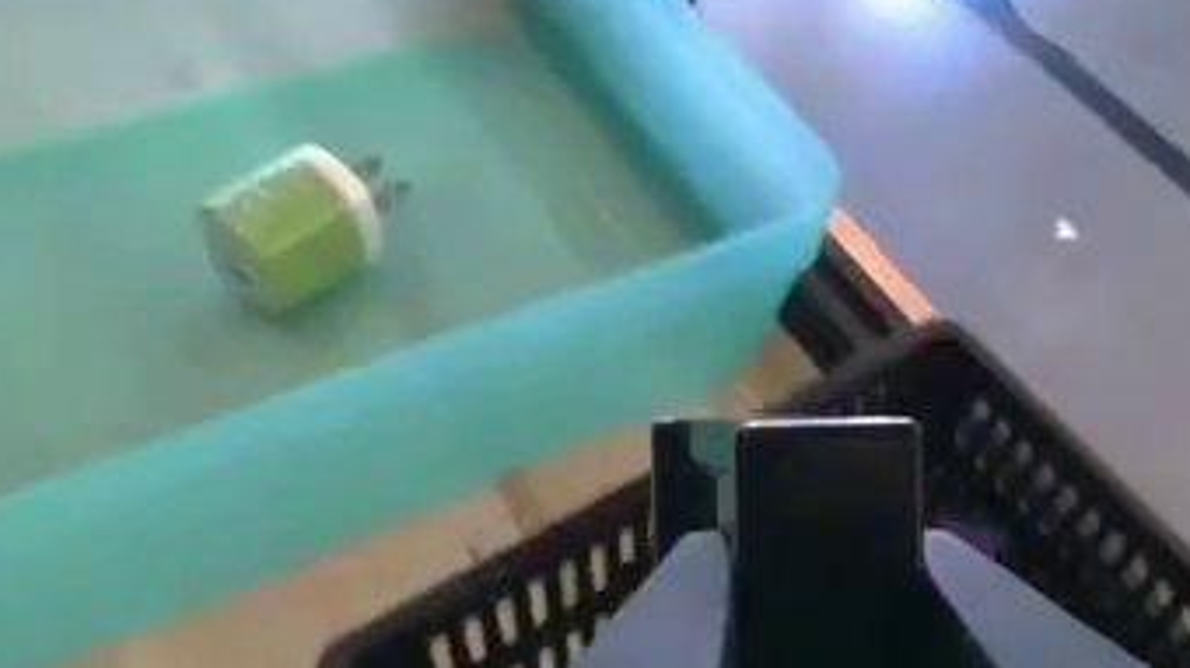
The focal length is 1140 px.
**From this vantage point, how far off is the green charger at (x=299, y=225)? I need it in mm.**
Depth: 284mm.

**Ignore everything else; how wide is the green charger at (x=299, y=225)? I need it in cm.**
I'd put it at 3.6cm.

